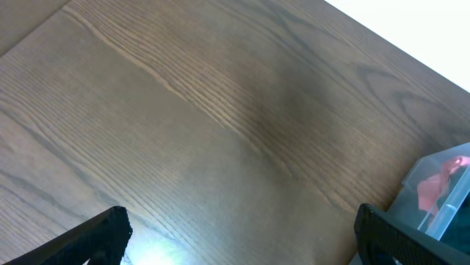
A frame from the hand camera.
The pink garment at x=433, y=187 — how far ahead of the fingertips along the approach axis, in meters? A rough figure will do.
approx. 0.19 m
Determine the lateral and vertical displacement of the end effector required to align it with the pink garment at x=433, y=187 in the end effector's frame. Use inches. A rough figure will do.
right 11 in; down 5 in
